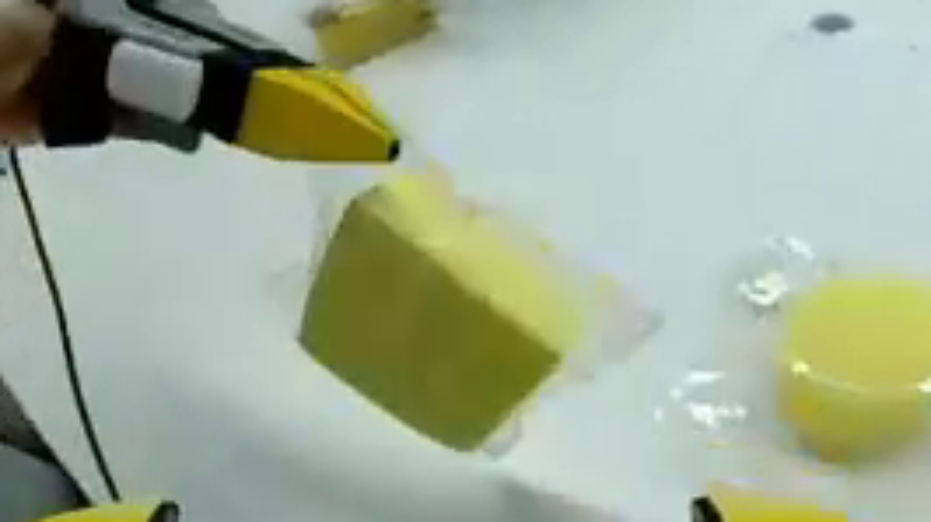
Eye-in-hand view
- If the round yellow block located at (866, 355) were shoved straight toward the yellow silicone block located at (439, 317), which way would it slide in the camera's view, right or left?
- Left
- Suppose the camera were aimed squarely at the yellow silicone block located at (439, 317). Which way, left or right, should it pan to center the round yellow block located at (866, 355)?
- Right
